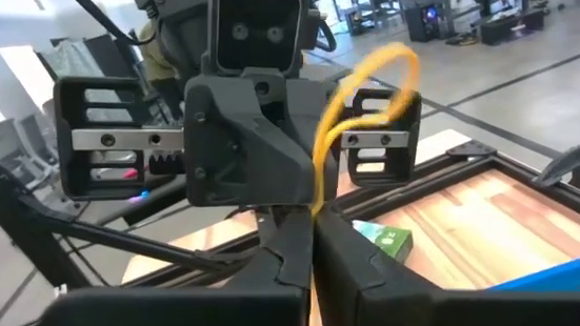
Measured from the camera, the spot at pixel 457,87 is 122.3 inches away.
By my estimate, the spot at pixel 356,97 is 7.4 inches from the camera.
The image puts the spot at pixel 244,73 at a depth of 7.4 inches.
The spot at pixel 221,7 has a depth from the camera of 6.7 inches.
